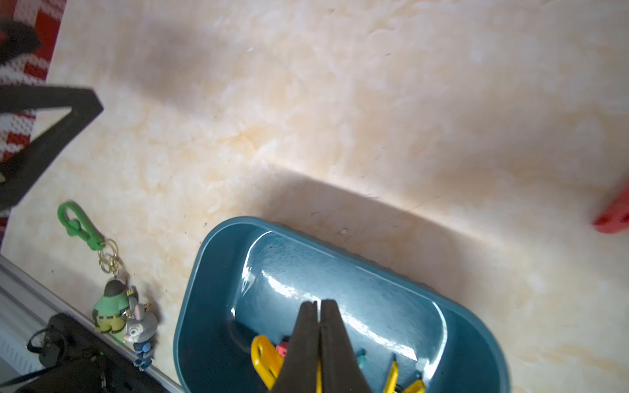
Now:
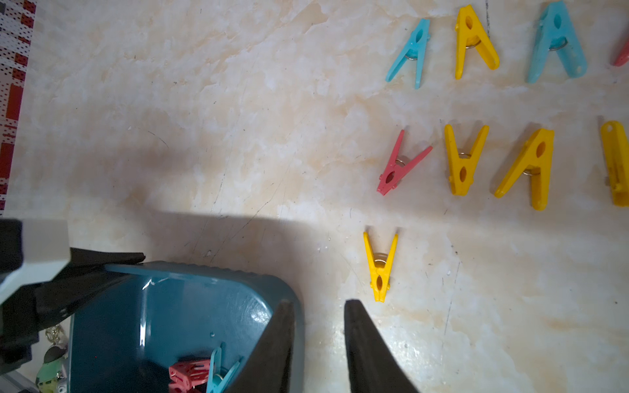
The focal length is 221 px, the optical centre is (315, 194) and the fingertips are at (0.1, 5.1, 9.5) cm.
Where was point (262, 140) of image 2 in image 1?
[449, 123]
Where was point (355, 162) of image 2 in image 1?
[571, 184]
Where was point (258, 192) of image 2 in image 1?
[428, 182]
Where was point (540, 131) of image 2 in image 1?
out of view
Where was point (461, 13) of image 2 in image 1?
out of view
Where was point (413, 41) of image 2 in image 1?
out of view
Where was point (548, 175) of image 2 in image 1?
out of view
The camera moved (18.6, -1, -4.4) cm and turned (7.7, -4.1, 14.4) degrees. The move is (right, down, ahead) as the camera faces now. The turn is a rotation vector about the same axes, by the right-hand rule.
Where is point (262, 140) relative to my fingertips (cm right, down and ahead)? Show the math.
Same point in image 1: (449, 123)
Lens distortion: small
Corrected for the turn = (449, 123) rotated by (-7.7, 4.1, -14.4) degrees = (446, 119)
Disparity in x = 446 - 262 = 184 px
Pixels from centre = 446 - 315 = 131 px
Depth = (focal length * move right - pixels from centre * move ahead) / disparity = (221 * 18.6 - 131 * (-4.4)) / 184 = (4110.6 - (-576.4)) / 184 = 4687 / 184 = 25.5 cm
Right of the camera: about -6.0 cm
Down from the camera: about -5.8 cm
From the fingertips = (right, down, depth) - fingertips = (-6.0, -5.8, 25.5) - (0.1, 5.1, 9.5) = (-6.1, -10.9, 16.0) cm
Would the fingertips close on that exact spot? no
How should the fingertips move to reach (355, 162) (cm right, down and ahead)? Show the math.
Same point in image 1: (571, 184)
Lens distortion: small
Corrected for the turn = (571, 184) rotated by (-7.7, 4.1, -14.4) degrees = (598, 144)
Disparity in x = 598 - 355 = 243 px
Pixels from centre = 598 - 315 = 283 px
Depth = (focal length * move right - pixels from centre * move ahead) / disparity = (221 * 18.6 - 283 * (-4.4)) / 243 = (4110.6 - (-1245.2)) / 243 = 5355.8 / 243 = 22.0 cm
Right of the camera: about 4.1 cm
Down from the camera: about -3.0 cm
From the fingertips = (right, down, depth) - fingertips = (4.1, -3.0, 22.0) - (0.1, 5.1, 9.5) = (4.0, -8.1, 12.5) cm
Would the fingertips close on that exact spot? no
